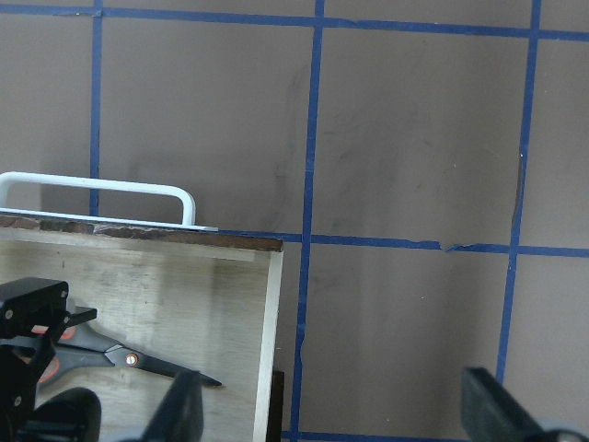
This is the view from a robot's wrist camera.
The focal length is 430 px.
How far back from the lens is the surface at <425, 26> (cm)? 46.6 centimeters
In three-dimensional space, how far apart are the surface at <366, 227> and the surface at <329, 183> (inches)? 2.6 inches
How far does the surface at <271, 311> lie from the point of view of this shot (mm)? 341 millimeters
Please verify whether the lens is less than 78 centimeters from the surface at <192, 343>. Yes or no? yes
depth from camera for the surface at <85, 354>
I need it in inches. 14.6 inches
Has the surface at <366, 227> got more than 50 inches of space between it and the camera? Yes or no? no
